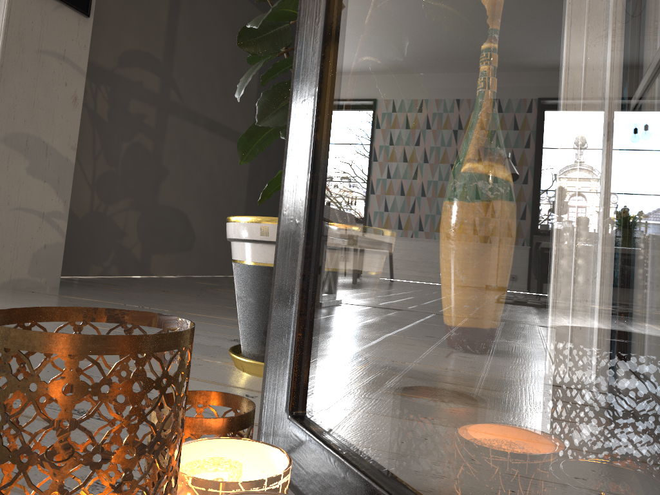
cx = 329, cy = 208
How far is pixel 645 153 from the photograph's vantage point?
0.26 m

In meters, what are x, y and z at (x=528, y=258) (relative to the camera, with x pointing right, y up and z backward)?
(0.11, -0.03, -0.31)

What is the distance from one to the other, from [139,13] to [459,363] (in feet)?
11.8

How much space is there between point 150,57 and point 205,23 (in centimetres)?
71

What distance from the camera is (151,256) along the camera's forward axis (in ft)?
12.1

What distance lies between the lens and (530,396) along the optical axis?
300 millimetres

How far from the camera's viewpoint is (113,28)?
10.7 ft

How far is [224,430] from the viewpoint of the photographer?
42 cm

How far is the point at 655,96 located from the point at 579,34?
61 millimetres

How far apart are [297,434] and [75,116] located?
7.52ft

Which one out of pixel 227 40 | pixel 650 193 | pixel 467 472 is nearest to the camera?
pixel 650 193

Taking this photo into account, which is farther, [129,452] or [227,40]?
[227,40]

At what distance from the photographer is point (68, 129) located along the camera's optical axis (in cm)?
244

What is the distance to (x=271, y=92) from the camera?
1.09 m

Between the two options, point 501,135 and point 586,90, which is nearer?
point 586,90

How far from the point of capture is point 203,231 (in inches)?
167

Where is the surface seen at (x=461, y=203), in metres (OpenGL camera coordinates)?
(0.09, 0.00, -0.37)

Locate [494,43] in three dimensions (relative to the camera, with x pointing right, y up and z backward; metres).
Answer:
(0.10, 0.10, -0.36)

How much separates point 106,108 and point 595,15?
130 inches

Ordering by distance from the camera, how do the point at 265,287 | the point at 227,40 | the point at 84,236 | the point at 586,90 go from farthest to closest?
the point at 227,40
the point at 84,236
the point at 265,287
the point at 586,90

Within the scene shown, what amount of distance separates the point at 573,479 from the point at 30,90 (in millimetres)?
2436

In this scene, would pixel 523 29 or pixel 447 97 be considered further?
pixel 447 97

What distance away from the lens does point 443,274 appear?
1.24 feet
